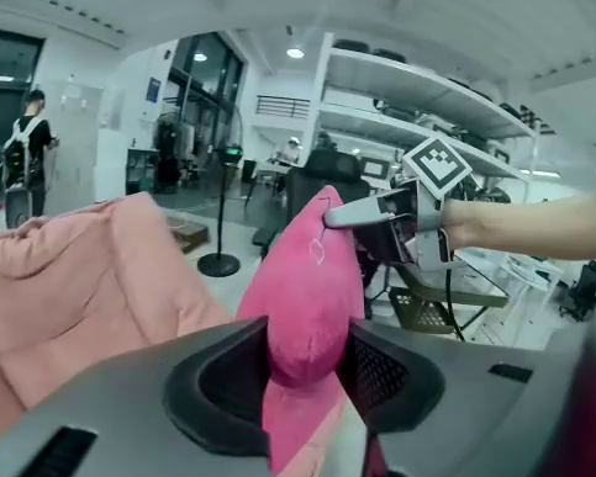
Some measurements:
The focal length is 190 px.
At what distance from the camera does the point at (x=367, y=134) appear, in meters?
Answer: Roughly 1.497 m.
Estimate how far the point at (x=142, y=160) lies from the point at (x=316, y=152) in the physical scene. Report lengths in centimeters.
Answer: Roughly 351.5 cm.
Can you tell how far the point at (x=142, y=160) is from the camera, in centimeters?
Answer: Roughly 268.1 cm.
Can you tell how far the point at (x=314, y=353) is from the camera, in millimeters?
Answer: Roughly 88 mm.
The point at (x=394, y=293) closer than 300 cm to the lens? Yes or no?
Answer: Yes.
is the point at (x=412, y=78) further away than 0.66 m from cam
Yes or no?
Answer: Yes.
